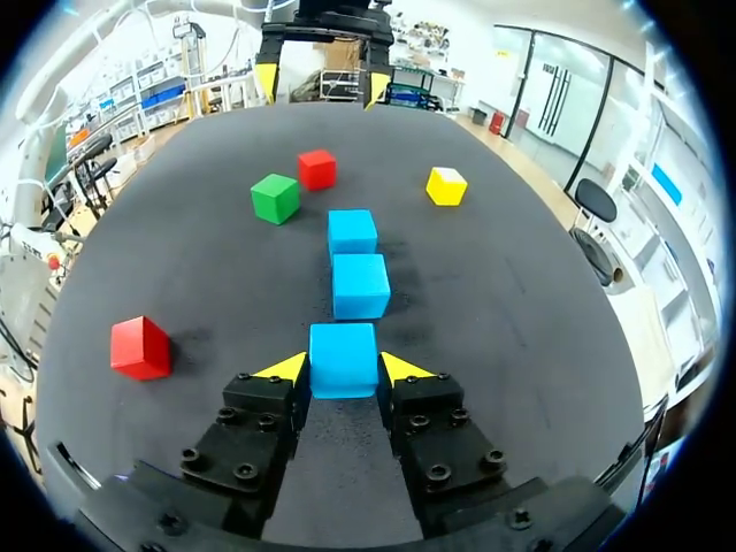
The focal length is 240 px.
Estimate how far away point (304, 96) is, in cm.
302.4
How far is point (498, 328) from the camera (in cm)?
15.3
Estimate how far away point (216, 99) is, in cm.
248.9
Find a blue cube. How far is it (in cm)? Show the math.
Position in the image: (343, 351)
Edges: (309, 361), (376, 361)
Apparent size = 376 - 309 = 67 px
Actual size ≈ 2.8 cm
Distance from the camera = focal length * actual size / apparent size = 240 * 2.8 / 67 = 10.0 cm
